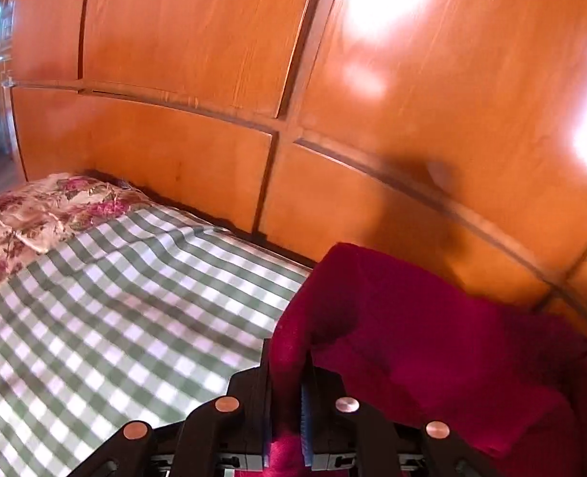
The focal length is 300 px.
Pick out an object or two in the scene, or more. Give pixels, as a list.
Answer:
- dark red knit garment [436,363]

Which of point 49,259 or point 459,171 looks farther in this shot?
point 459,171

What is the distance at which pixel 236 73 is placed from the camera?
0.31 metres

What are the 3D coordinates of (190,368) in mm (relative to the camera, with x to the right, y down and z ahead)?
(-76, 94, 191)

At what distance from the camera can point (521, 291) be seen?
315 mm

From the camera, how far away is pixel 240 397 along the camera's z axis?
7.8cm

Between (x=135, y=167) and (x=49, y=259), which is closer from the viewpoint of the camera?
(x=49, y=259)

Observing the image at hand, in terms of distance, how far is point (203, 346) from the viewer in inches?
8.23

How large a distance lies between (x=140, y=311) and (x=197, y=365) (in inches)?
2.75

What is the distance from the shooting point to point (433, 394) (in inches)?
7.58

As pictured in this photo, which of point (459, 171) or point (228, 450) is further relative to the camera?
point (459, 171)

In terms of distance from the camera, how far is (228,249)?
0.31 meters

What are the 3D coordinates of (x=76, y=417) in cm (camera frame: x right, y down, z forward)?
(-15.1, 11.8, 13.4)

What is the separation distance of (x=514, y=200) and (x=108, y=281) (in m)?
0.44

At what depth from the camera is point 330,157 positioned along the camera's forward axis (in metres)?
0.33

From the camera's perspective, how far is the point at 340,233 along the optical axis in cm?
38.0

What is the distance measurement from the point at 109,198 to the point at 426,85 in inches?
14.79

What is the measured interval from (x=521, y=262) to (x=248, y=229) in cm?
38.2
